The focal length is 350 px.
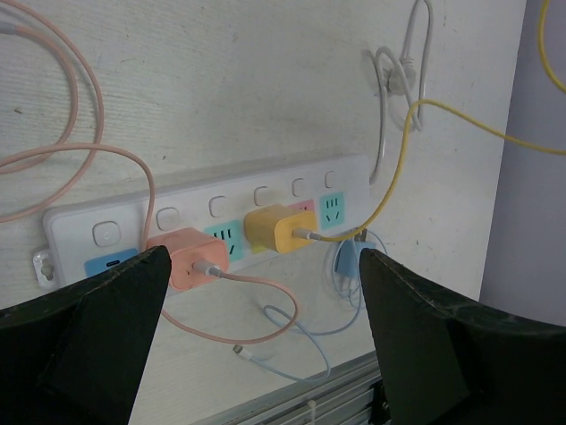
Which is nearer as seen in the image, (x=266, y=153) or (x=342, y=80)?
(x=266, y=153)

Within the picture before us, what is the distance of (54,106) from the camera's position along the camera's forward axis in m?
0.221

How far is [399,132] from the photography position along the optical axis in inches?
18.11

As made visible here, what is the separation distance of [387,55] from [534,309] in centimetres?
60.3

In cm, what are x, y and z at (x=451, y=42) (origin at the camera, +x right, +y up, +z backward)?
(24.2, 24.4, -50.7)

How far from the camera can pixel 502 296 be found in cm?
72.7

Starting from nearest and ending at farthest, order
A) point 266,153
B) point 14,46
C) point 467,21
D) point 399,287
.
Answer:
point 399,287 → point 14,46 → point 266,153 → point 467,21

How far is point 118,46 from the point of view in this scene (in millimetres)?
240

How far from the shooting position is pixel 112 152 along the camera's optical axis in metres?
0.247

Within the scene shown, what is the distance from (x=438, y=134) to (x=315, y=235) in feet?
1.186

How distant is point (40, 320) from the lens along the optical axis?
0.071 meters

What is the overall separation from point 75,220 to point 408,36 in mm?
428

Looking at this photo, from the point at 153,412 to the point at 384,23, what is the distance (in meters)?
0.470

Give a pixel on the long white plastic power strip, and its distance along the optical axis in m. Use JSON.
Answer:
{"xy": [189, 199], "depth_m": 0.257}

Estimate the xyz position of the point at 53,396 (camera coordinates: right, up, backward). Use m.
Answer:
(-0.049, -0.039, -0.072)

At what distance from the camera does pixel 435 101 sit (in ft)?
1.645

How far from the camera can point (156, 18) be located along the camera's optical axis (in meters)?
0.253

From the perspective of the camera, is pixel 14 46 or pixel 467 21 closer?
pixel 14 46
